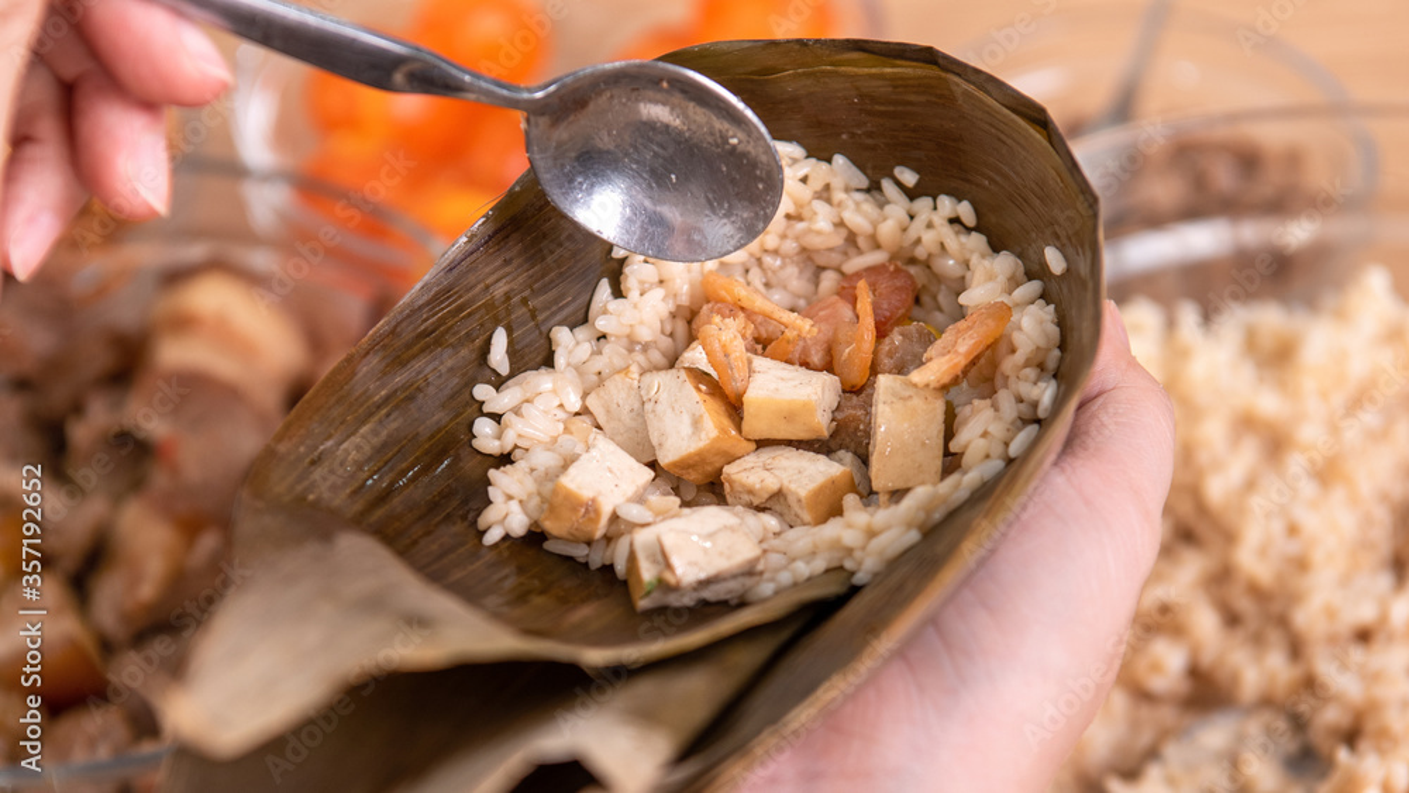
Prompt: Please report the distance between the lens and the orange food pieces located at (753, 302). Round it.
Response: 21 centimeters

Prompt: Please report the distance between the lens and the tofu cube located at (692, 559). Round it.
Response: 18 centimeters

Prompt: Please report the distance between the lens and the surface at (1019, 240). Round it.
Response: 21 centimeters

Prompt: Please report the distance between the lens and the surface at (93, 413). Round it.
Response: 31 centimeters

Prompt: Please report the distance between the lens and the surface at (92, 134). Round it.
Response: 26 centimeters

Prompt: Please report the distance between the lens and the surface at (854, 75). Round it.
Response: 21 centimeters

